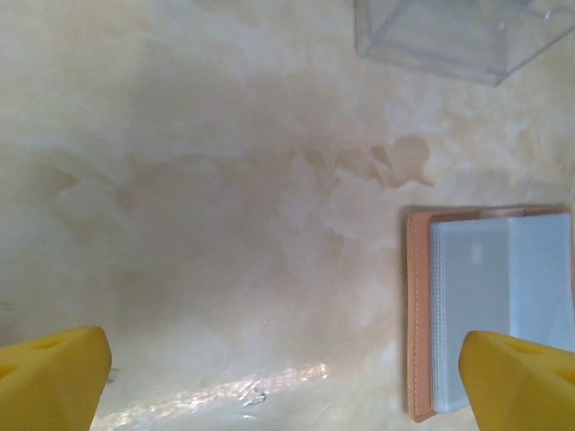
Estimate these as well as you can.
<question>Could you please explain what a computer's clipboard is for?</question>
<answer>It temporarily holds text or files that you have copied or cut so that you can paste them elsewhere.</answer>
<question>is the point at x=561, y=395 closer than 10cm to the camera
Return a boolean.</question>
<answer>true</answer>
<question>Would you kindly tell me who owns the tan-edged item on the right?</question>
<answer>Sorry, I can't tell from the photo.</answer>
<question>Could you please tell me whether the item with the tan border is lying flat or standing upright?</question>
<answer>It's lying flat.</answer>
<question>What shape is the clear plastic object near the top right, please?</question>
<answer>It is box-shaped, with straight sides and corners.</answer>
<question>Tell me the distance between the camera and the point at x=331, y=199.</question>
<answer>15.7cm</answer>
